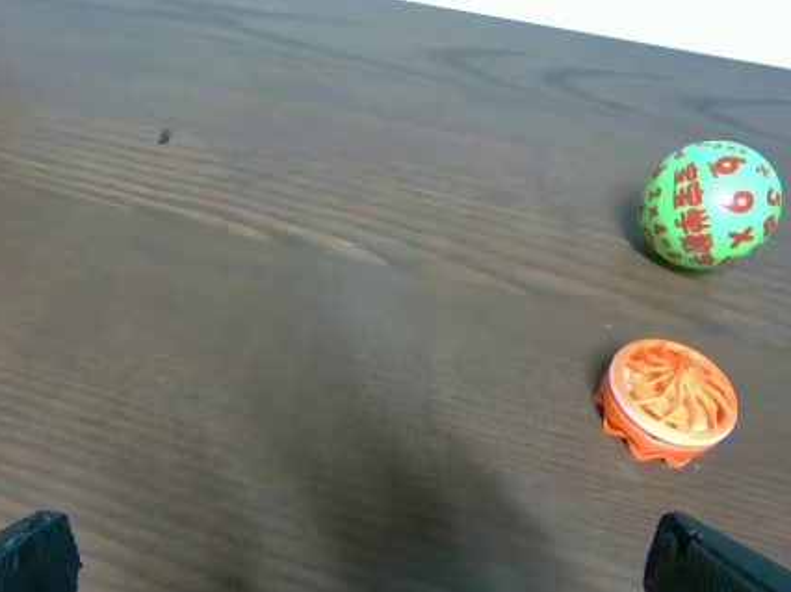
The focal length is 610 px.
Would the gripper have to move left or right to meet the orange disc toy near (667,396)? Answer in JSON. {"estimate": "right"}
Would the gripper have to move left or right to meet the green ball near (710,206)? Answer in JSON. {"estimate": "right"}
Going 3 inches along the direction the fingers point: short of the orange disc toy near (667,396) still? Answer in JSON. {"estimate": true}
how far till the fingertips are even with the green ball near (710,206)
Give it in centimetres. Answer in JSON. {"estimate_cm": 21.8}
